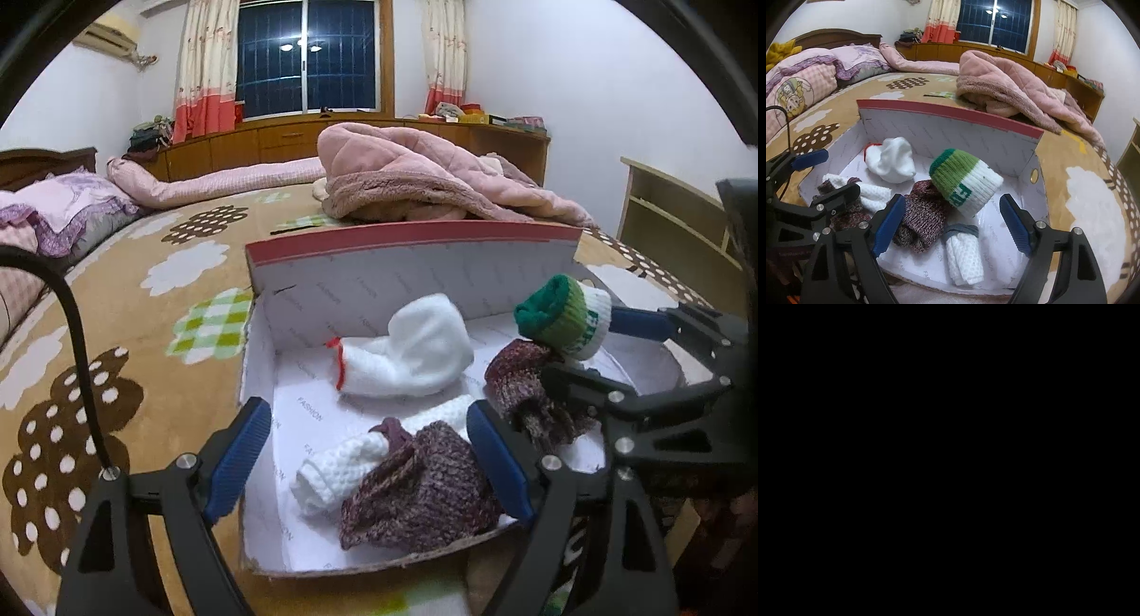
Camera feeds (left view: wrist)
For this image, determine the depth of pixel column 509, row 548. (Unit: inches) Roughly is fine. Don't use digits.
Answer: four inches
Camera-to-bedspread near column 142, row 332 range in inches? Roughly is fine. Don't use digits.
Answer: ten inches
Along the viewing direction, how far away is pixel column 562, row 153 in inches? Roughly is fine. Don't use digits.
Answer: fifty-two inches
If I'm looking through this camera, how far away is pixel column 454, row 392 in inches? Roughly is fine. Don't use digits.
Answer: seven inches
